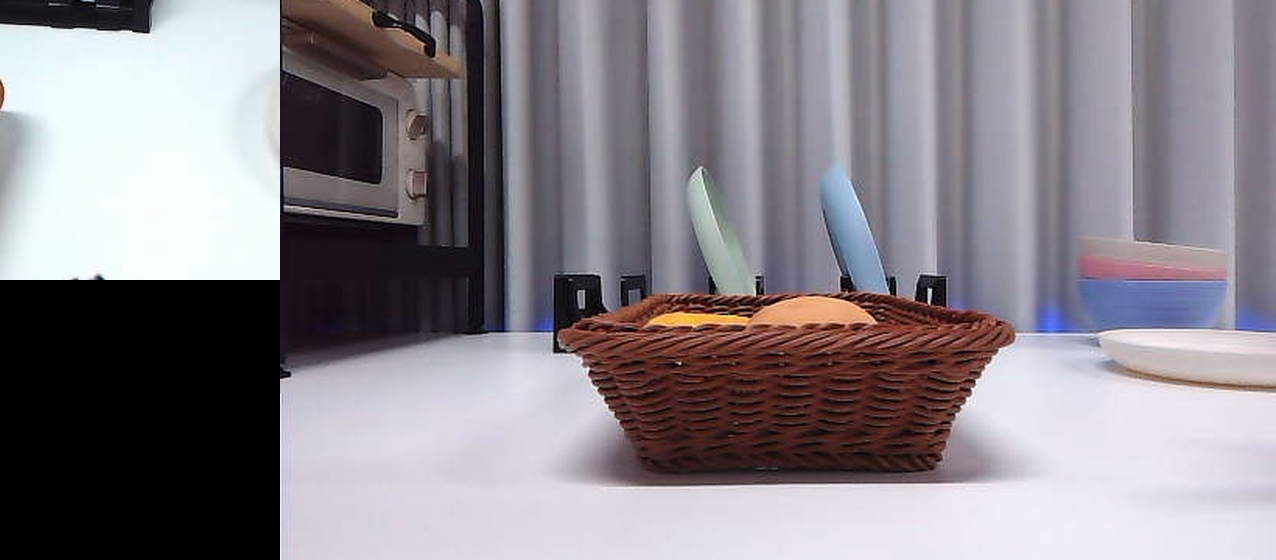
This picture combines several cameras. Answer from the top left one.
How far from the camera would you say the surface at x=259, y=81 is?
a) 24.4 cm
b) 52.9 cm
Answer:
b
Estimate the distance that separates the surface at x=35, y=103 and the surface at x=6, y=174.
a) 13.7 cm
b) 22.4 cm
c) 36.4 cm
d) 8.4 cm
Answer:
d
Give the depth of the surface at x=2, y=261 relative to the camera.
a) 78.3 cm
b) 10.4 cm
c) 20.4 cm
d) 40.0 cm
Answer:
d
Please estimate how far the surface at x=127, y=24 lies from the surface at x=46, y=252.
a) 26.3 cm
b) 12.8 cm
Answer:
a
